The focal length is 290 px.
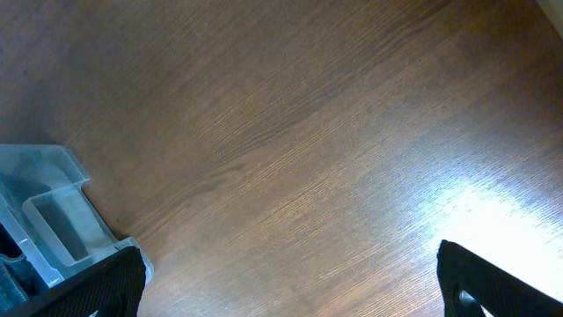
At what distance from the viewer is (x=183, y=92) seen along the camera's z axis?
377 mm

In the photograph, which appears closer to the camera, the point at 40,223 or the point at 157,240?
the point at 40,223

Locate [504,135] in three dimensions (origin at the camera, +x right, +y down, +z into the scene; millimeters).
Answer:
(263, -26, 329)

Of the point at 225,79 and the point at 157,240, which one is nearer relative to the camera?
the point at 225,79

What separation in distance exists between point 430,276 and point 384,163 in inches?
6.27

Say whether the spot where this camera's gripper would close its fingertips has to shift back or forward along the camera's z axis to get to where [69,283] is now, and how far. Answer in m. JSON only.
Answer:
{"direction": "back", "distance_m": 0.026}

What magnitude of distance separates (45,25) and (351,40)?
41.8 centimetres

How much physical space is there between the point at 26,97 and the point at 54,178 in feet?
0.455

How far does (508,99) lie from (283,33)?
0.273 metres

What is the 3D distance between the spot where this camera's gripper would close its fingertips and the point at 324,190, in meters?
0.279

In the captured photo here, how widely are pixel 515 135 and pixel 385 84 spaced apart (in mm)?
159

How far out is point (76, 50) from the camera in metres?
0.392

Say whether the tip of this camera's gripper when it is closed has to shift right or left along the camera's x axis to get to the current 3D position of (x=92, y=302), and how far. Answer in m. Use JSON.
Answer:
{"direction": "left", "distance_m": 0.047}

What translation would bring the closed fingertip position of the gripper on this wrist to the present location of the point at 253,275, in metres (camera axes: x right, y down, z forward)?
(-0.035, 0.129, 0.303)

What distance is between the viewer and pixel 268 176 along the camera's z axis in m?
0.376

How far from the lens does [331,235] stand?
37.4 cm

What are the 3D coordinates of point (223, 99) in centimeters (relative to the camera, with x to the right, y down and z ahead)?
(-7.1, -7.6, 37.1)

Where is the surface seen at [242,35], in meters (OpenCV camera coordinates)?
(-0.046, -0.153, 0.357)

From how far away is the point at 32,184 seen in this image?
353 millimetres

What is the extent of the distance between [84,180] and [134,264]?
1.293 feet

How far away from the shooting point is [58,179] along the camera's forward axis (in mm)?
381

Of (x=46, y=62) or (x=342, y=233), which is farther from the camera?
(x=46, y=62)

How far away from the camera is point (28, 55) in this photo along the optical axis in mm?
403

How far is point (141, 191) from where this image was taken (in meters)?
0.405

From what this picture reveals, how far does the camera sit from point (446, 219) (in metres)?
0.351
